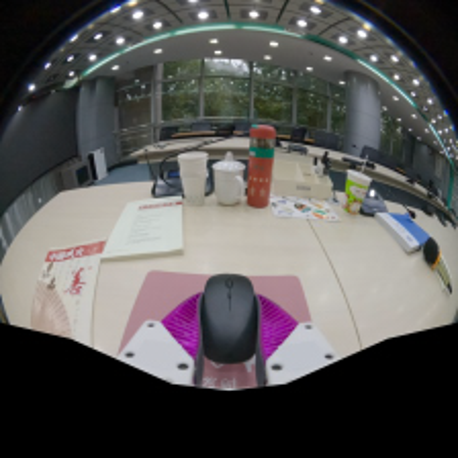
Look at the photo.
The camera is 0.230 m above the work surface.
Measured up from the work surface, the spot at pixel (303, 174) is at 0.067 m.
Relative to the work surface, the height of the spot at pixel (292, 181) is 0.051 m.
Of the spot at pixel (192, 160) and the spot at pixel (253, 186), the spot at pixel (192, 160) is higher.
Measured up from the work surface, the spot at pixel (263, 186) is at 0.062 m.
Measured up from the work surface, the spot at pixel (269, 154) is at 0.149 m.
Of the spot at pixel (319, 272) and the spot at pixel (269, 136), the spot at pixel (319, 272) is lower.
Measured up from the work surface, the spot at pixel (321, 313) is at 0.000 m.
